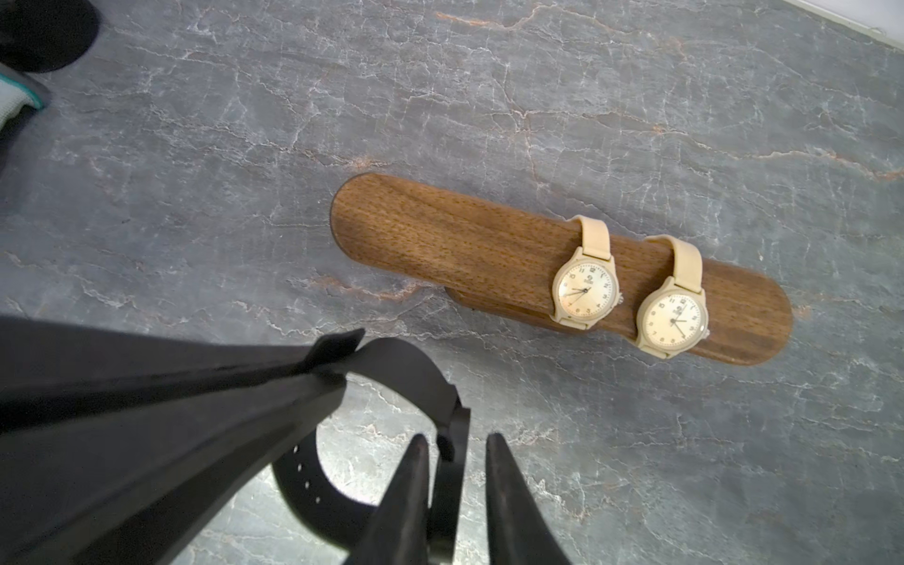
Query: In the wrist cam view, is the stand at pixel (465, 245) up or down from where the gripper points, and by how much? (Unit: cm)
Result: Up: 2.5 cm.
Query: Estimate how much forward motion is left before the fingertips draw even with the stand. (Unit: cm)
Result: 9.7 cm.
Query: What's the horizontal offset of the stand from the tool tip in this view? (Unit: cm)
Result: Right: 0.5 cm.
